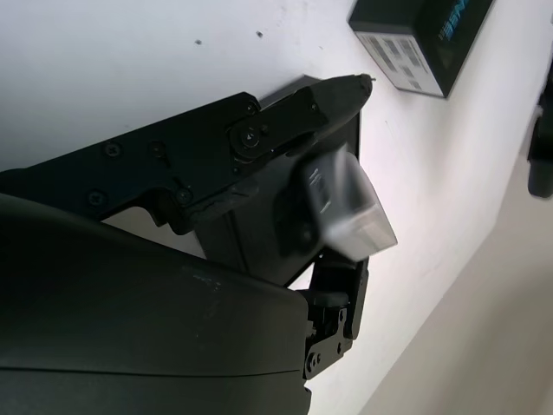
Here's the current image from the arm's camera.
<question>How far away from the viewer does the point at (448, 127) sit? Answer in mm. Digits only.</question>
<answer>324</answer>
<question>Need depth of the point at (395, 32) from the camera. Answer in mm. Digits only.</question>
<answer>166</answer>
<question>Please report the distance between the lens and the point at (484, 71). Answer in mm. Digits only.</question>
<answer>336</answer>
